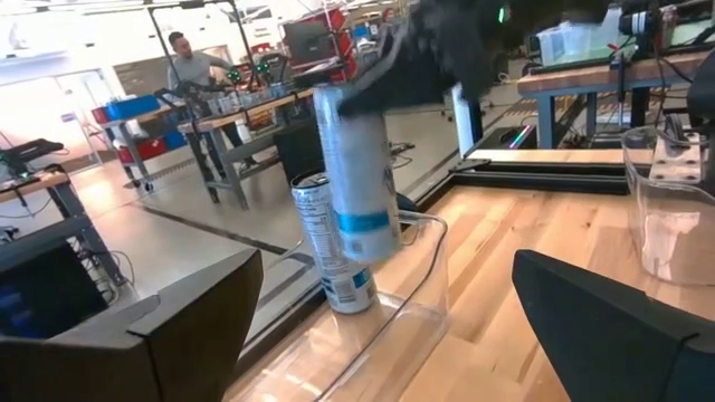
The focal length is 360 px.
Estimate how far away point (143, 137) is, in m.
4.393
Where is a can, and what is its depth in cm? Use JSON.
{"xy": [346, 275], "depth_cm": 38.4}
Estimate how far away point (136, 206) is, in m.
4.305
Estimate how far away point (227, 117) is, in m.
3.395
